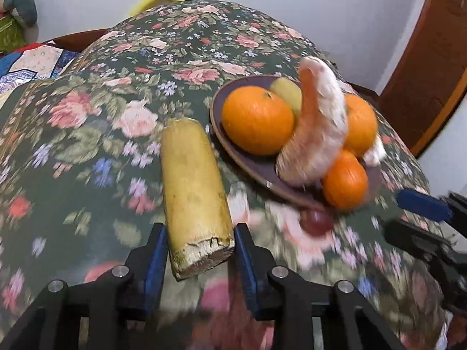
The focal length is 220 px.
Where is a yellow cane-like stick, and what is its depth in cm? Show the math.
Position in the image: (194, 190)
Edge pixels: (163, 201), (225, 193)
Span in the image = sqrt((225 - 163)^2 + (201 - 193)^2) = 63 px
Real span: about 3.5 cm
Depth = focal length * real span / span in the image = 220 * 3.5 / 63 = 12.2 cm
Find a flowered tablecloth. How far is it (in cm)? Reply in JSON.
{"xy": [64, 143], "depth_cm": 15.9}
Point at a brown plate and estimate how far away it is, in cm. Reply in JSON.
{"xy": [239, 154], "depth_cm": 17.4}
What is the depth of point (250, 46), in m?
0.386
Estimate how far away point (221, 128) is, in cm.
18.7
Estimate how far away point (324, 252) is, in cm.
13.3
